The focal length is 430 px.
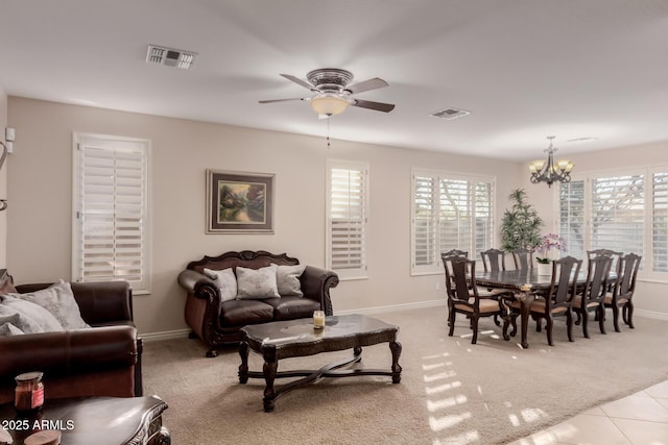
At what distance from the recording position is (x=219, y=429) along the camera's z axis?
2.83m

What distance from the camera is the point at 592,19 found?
2.67 metres

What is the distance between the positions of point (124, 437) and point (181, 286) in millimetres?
3590

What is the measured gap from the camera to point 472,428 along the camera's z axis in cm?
287

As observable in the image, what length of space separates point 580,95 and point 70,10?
4.28m

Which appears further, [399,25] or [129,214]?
[129,214]

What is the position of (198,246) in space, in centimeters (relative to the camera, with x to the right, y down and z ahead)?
(-167, 30, 532)

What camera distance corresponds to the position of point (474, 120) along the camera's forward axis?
5.20m

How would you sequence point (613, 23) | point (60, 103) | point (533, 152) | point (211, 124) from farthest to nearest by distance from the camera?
point (533, 152) → point (211, 124) → point (60, 103) → point (613, 23)

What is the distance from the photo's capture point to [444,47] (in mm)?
3090

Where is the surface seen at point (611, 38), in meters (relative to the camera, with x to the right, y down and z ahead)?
(1.88, -1.25, 2.92)

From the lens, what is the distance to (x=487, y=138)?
6203 millimetres

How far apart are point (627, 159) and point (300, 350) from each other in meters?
6.43

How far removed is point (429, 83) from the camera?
12.7ft

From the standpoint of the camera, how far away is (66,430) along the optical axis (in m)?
1.69

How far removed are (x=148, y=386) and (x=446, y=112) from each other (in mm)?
4018

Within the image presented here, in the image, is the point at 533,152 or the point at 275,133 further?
the point at 533,152

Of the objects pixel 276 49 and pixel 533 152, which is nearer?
pixel 276 49

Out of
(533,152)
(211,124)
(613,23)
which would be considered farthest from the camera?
(533,152)

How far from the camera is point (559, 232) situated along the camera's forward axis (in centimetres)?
775

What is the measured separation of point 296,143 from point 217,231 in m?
1.67

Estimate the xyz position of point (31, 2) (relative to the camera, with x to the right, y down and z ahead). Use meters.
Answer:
(-1.76, -1.28, 2.51)

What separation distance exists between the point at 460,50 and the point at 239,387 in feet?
10.4
